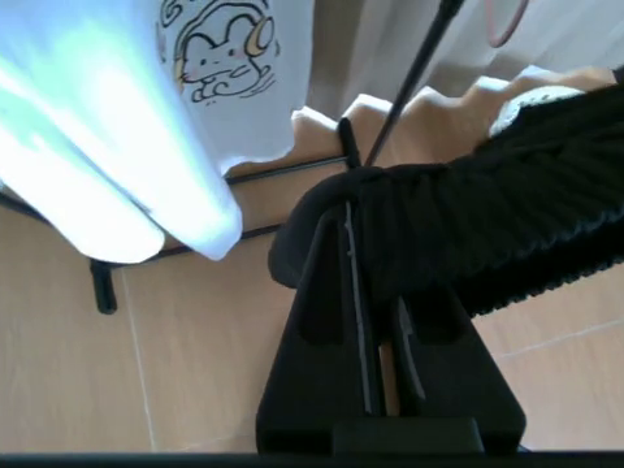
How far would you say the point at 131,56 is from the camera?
0.36 meters

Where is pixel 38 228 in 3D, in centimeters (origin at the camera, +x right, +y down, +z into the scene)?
(-76.6, -1.6, 122.7)

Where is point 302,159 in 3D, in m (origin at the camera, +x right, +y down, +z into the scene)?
(-0.029, -0.225, 1.294)

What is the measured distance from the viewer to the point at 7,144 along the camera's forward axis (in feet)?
0.92

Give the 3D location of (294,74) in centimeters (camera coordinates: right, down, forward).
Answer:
(-3.3, -29.8, 80.1)

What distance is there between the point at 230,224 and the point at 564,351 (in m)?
1.05

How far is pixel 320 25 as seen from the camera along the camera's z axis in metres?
0.86

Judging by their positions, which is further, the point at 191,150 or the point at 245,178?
the point at 245,178

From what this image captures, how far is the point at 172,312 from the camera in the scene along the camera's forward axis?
119.4cm

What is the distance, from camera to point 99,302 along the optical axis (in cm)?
116.3

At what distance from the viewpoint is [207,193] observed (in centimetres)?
64.9

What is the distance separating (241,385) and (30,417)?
1.750 ft

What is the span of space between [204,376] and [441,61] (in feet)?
3.50

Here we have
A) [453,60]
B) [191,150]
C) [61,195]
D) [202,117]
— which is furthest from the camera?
[453,60]

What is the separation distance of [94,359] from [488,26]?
1.31 meters

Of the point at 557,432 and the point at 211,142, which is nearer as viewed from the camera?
the point at 211,142

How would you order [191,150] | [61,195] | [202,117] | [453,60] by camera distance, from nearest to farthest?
[61,195] < [191,150] < [202,117] < [453,60]

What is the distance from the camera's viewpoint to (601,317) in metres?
1.25

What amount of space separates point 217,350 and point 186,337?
0.302ft

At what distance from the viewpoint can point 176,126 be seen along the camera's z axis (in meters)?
0.47

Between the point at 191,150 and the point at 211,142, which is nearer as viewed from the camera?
the point at 191,150

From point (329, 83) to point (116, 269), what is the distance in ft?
2.53

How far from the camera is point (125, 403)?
1139 millimetres
